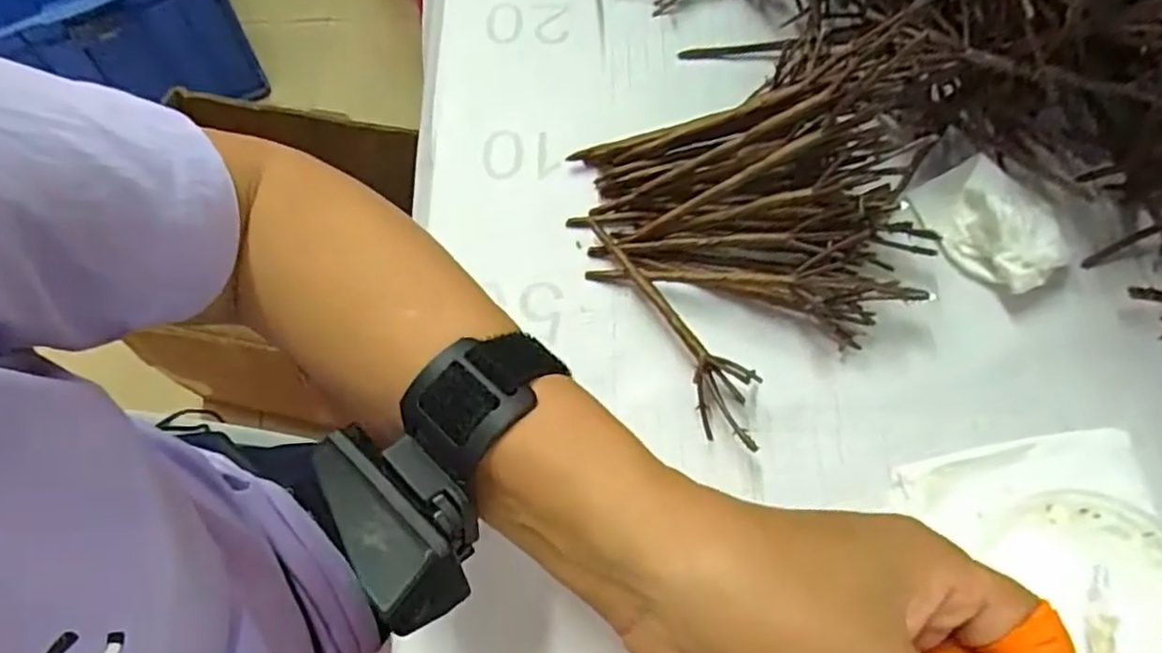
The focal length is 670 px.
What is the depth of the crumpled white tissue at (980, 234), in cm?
32.5
